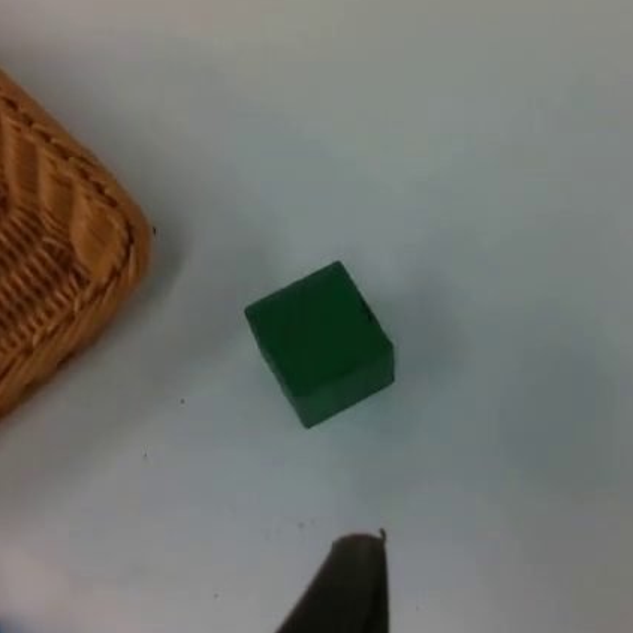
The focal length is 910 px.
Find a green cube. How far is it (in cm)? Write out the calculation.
Pixel: (326, 347)
Edge pixels: (291, 284), (356, 402)
Apparent span = √((356 − 291)² + (402 − 284)²) = 135 px
True span ≈ 6.3 cm
Depth = focal length × true span / apparent span = 910 × 6.3 / 135 = 42.5 cm
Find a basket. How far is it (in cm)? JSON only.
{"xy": [50, 238], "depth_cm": 44.6}
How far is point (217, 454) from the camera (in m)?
0.423
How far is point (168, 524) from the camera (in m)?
0.411
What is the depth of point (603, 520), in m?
0.415
